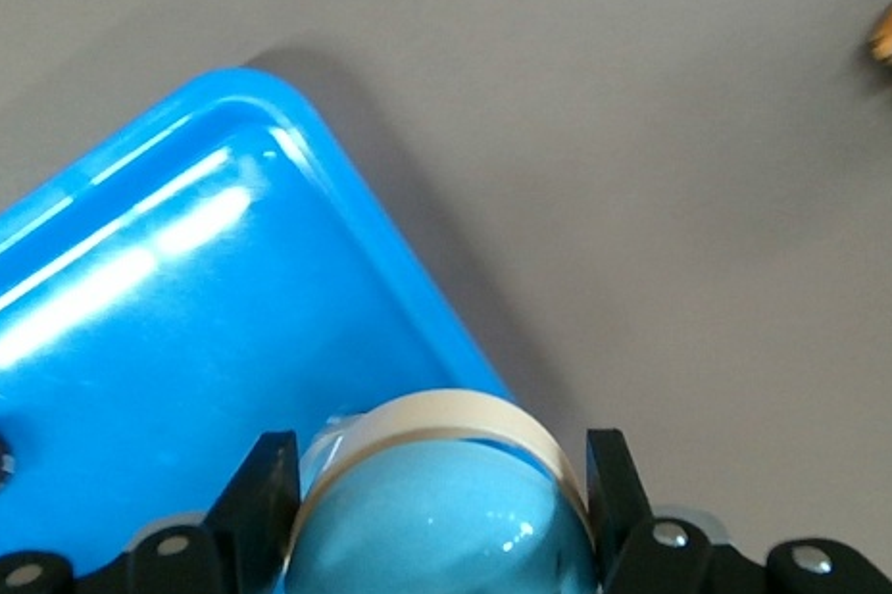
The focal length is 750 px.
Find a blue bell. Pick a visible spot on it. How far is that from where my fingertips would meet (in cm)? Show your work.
Where the fingertips would meet: at (439, 462), depth ≈ 16.4 cm
Blue bell: at (425, 523), depth ≈ 12.1 cm
Forward = object depth - fingertip depth = 12.1 - 16.4 = -4.3 cm
Right of the fingertips ≈ 0.1 cm
Down from the fingertips ≈ -0.5 cm
Distance = sqrt(forward^2 + right^2 + down^2) = sqrt((-4.3)^2 + 0.1^2 + (-0.5)^2) = 4.3 cm
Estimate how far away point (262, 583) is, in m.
0.128
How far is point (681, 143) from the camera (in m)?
0.314
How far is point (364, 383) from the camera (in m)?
0.341
